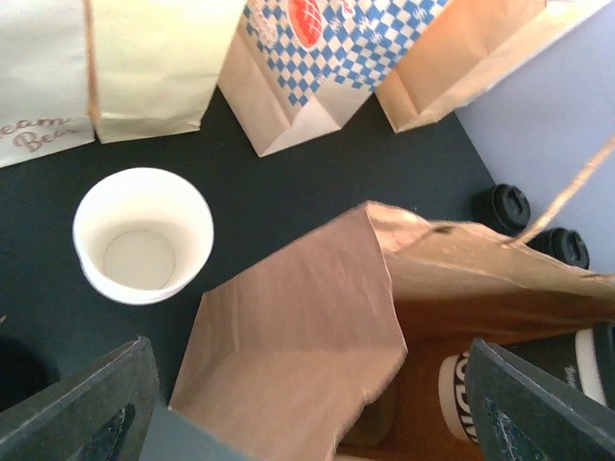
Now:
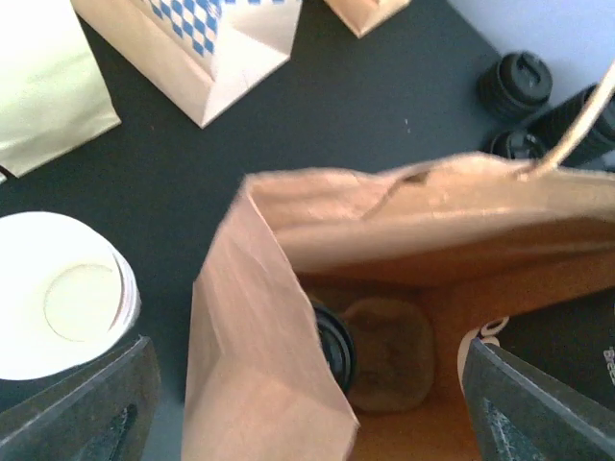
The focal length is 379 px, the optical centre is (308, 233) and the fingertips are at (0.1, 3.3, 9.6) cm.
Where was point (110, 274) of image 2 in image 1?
[166, 245]
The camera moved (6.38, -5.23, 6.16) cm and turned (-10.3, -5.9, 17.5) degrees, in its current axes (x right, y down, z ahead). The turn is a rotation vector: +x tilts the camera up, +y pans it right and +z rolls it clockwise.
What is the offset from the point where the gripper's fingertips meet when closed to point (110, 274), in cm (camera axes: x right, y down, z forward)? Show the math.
In image 1: (166, 245)
Lens distortion: small
Corrected for the turn = (166, 245) rotated by (10.3, 5.9, -17.5) degrees = (208, 213)
Parallax in x = 208 - 110 = 98 px
Pixels from centre = 208 - 308 = -100 px
Depth = (focal length × move right - pixels from centre × move ahead) / parallax = (379 × 6.38 - (-100) × 6.16) / 98 = (2418.02 - (-616)) / 98 = 3034.02 / 98 = 31.0 cm
Right of the camera ≈ -16.4 cm
Down from the camera ≈ 3.4 cm
Offset = (right, down, depth) - fingertips = (-16.4, 3.4, 31.0) - (0.1, 3.3, 9.6) = (-16.5, 0.1, 21.4) cm
Between the fingers? no
